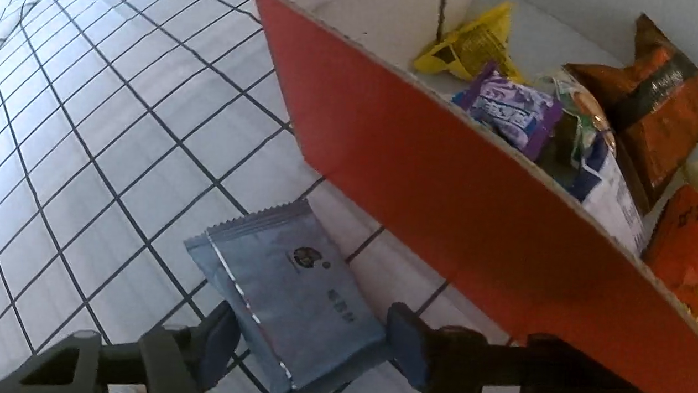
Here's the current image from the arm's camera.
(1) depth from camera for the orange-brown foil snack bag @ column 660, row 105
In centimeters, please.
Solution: 14.5 centimeters.
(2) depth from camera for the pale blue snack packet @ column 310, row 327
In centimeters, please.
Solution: 13.4 centimeters.
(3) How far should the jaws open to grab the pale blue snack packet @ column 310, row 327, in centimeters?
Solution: 4.4 centimeters.
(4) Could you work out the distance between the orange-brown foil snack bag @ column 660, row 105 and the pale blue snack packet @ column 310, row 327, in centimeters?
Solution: 19.5 centimeters.
